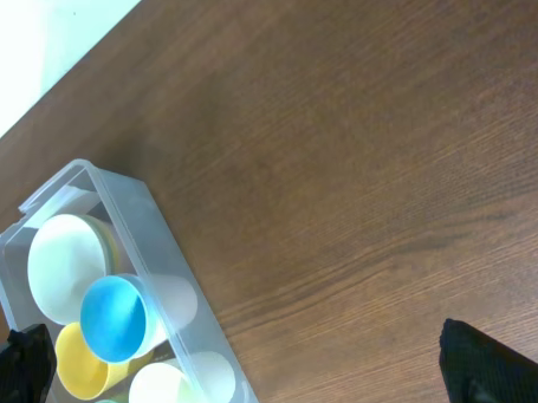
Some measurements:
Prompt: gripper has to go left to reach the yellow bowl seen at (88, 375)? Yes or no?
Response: Yes.

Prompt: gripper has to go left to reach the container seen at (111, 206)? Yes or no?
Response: Yes.

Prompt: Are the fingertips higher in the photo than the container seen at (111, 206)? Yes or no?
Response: No.

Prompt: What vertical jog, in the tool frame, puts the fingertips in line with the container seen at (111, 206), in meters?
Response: Down by 0.082 meters.

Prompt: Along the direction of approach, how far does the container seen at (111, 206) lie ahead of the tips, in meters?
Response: 0.260 meters.

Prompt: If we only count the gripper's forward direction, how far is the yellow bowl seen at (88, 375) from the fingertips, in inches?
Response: 8.2 inches.

